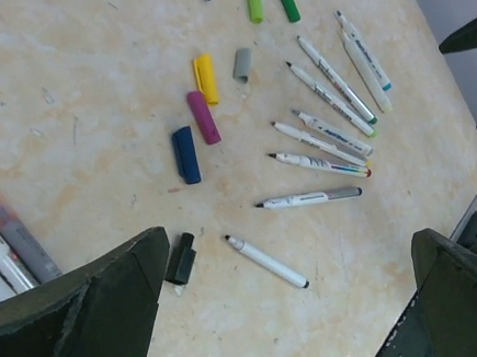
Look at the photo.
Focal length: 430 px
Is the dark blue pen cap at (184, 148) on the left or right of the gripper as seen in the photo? It's left for the dark blue pen cap at (184, 148).
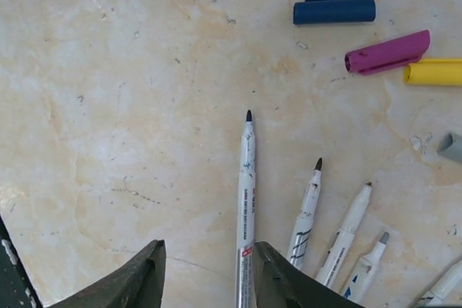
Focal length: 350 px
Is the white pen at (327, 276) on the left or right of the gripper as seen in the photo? It's right for the white pen at (327, 276).
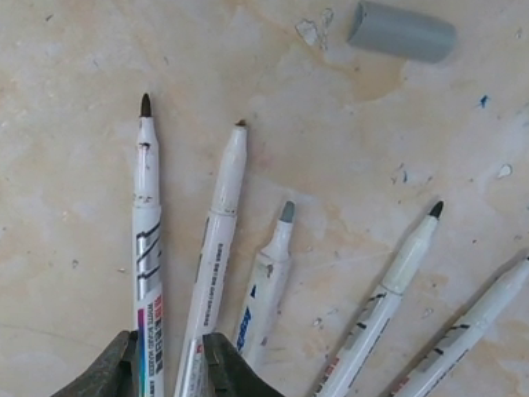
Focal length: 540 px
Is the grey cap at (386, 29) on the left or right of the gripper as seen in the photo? It's right for the grey cap at (386, 29).
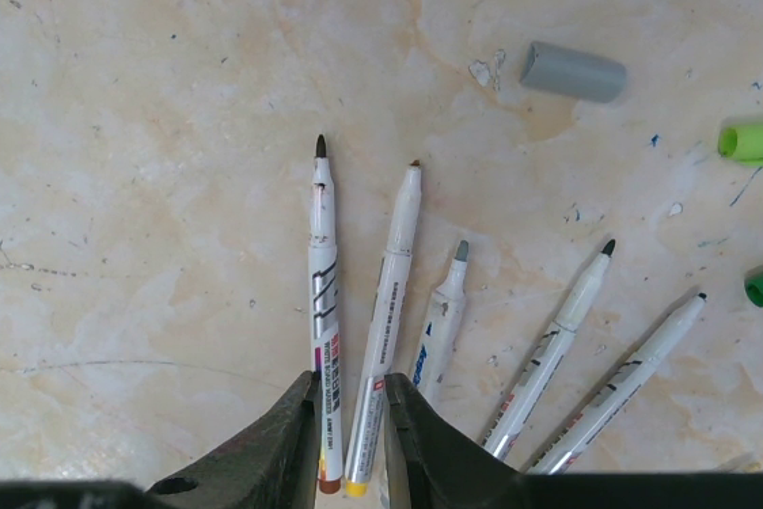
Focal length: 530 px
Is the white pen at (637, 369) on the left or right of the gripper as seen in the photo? It's right for the white pen at (637, 369).
